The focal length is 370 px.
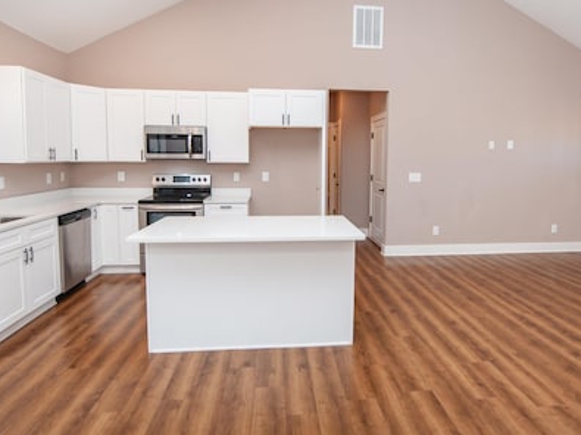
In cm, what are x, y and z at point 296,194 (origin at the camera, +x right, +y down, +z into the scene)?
(12, -37, 555)

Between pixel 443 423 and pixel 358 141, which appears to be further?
pixel 358 141

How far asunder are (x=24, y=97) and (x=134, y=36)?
1844 mm

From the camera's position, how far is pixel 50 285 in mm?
3850

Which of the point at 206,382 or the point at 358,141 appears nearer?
the point at 206,382

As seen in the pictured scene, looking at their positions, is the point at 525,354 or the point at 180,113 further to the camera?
the point at 180,113

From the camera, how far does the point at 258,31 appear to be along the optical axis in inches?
198

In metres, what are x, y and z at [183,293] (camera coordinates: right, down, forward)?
(-0.81, 0.57, 3.00)

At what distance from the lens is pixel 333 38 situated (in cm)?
509

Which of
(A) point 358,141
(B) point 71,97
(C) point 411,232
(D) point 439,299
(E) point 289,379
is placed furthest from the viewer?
(A) point 358,141

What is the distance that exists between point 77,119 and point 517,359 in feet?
17.3

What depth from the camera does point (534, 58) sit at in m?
5.21

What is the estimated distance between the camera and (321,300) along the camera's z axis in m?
3.03

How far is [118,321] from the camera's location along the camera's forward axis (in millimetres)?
3614

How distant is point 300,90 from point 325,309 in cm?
317

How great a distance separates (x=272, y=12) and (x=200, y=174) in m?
2.52

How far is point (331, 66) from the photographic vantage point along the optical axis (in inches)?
203

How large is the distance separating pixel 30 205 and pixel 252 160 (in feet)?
8.72

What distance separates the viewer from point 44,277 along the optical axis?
374cm

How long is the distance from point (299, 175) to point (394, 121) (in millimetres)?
1657

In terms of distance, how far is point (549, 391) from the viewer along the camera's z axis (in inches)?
94.3

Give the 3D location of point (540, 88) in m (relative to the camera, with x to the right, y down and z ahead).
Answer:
(3.90, -2.01, 5.29)

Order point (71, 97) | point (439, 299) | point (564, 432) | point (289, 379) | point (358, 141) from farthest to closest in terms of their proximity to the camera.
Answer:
point (358, 141) > point (71, 97) > point (439, 299) > point (289, 379) > point (564, 432)
